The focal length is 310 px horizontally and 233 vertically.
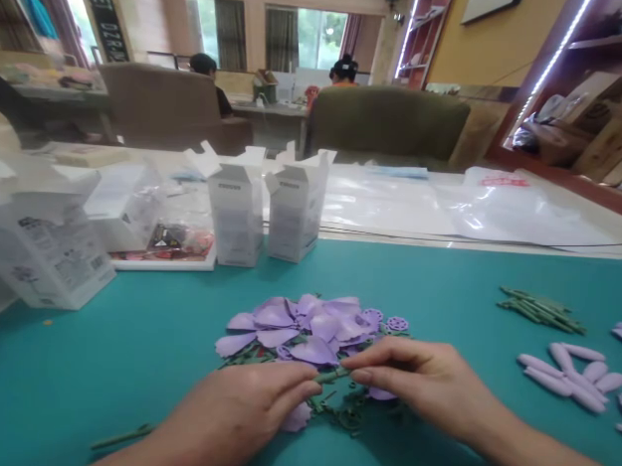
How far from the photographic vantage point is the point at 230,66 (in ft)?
19.50

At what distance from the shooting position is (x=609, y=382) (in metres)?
0.31

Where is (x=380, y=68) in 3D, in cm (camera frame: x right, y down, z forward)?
(116.8, -359.6, 558.8)

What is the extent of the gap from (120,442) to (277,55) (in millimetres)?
7064

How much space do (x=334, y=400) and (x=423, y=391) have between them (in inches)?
4.60

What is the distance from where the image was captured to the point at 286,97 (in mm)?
4193

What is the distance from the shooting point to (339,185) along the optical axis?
984mm

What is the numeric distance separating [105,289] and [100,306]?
49 millimetres

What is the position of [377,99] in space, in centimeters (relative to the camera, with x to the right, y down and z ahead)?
(30.1, -79.1, 149.5)

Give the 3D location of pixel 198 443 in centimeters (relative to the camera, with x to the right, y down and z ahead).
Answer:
(-6.4, 15.9, 16.3)

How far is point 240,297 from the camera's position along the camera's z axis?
0.42m

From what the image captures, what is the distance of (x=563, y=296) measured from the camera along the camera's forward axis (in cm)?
49.3

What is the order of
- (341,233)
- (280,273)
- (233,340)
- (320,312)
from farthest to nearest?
(341,233) > (280,273) > (320,312) > (233,340)

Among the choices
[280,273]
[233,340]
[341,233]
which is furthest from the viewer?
[341,233]

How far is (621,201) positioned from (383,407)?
3.134 feet

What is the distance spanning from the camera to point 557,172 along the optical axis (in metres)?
1.01

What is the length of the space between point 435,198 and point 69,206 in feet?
2.68

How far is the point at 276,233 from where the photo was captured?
0.49m

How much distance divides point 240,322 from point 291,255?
0.18 metres

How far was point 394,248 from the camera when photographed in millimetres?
601

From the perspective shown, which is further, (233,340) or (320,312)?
(320,312)
